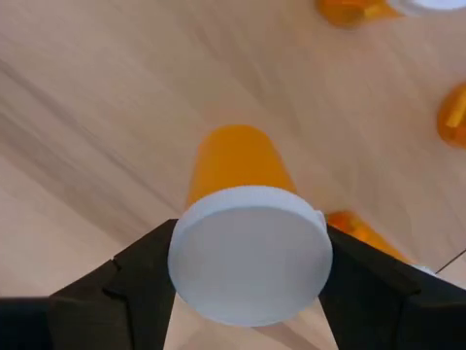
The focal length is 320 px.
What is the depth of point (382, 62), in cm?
16.5
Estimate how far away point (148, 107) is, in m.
0.168
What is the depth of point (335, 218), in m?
0.188
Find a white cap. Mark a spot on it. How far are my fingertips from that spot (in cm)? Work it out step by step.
Where the fingertips would meet: at (247, 230), depth ≈ 10.9 cm
White cap: at (250, 254), depth ≈ 8.2 cm
Forward = object depth - fingertip depth = 8.2 - 10.9 = -2.7 cm
Right of the fingertips ≈ -0.2 cm
Down from the fingertips ≈ 0.1 cm
Straight-line distance = √(forward² + right² + down²) = √((-2.7)² + (-0.2)² + 0.1²) = 2.7 cm
